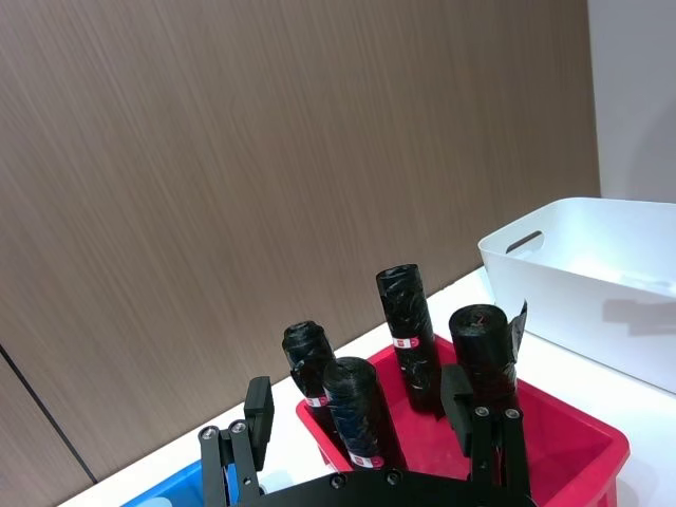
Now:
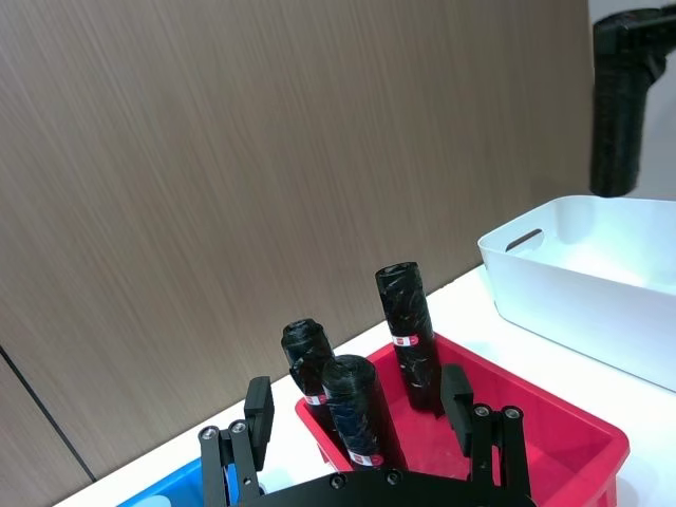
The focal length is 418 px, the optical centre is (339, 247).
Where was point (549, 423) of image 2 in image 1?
[550, 424]
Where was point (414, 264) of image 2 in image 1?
[415, 266]
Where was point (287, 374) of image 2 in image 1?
[288, 376]
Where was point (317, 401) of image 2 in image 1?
[318, 403]
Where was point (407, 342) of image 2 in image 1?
[407, 344]
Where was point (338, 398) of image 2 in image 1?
[339, 400]
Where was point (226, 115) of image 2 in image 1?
[227, 117]
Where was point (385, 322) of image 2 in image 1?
[385, 324]
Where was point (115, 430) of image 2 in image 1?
[116, 431]
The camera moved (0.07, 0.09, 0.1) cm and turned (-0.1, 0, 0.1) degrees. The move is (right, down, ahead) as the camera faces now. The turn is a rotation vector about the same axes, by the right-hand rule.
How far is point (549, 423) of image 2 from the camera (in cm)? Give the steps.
Match in image 1: (550, 424)
Lens distortion: small
Without the rotation = (550, 424) rotated by (0.1, 0, -0.1) degrees = (550, 423)
Parallax in x = 550 - 549 = 1 px, too small to triangulate
Depth by eye ≈ 34.6 cm
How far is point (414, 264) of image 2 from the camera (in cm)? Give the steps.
Match in image 1: (415, 266)
Lens distortion: small
Without the rotation = (415, 266) rotated by (0.1, 0, -0.1) degrees = (415, 265)
Parallax in x = 415 - 414 = 1 px, too small to triangulate
Depth by eye ≈ 43.9 cm
